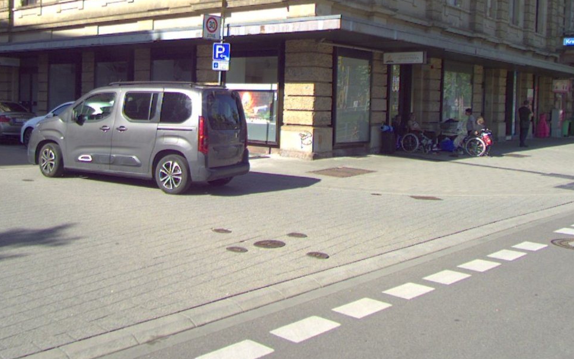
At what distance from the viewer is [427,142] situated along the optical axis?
1936 centimetres

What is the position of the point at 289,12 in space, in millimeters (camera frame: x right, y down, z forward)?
(80, -4422, 16214)

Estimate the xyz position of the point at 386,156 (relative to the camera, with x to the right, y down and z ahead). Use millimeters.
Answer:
(2676, -629, 16978)

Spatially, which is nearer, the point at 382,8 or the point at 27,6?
the point at 382,8

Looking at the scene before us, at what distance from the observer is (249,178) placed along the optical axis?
12.1m

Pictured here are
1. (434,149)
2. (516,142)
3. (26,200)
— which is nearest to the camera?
(26,200)

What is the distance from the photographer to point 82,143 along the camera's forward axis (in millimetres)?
10240

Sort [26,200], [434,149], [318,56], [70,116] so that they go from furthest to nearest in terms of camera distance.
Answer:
[434,149], [318,56], [70,116], [26,200]

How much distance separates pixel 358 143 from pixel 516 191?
21.5 feet

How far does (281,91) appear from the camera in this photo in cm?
1628

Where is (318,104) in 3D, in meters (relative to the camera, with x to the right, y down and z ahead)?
(0.80, -1.92, 15.89)

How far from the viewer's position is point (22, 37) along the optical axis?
23.3m

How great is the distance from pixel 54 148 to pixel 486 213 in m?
7.32

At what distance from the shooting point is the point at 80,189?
368 inches

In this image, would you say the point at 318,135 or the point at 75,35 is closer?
the point at 318,135

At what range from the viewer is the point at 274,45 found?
16.3 meters

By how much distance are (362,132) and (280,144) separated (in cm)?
282

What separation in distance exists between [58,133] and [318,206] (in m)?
4.96

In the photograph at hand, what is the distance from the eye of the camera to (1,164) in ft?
38.9

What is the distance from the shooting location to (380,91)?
18625 millimetres

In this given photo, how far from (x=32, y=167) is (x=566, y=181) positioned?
1146 cm

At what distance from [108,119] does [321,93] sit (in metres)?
7.40

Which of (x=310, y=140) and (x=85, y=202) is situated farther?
(x=310, y=140)
